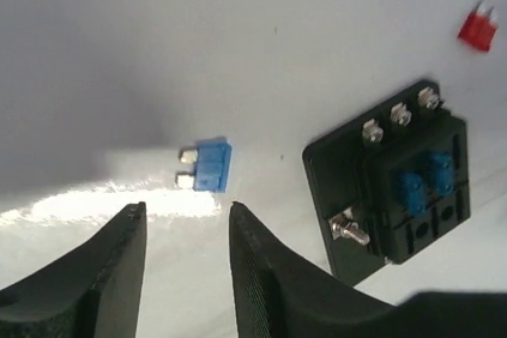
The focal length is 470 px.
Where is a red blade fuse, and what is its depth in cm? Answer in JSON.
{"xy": [481, 24], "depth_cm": 20.3}
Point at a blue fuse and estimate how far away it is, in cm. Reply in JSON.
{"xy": [212, 155], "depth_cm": 17.5}
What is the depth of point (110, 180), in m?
0.164
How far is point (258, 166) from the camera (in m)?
0.187
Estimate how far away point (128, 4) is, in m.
0.145
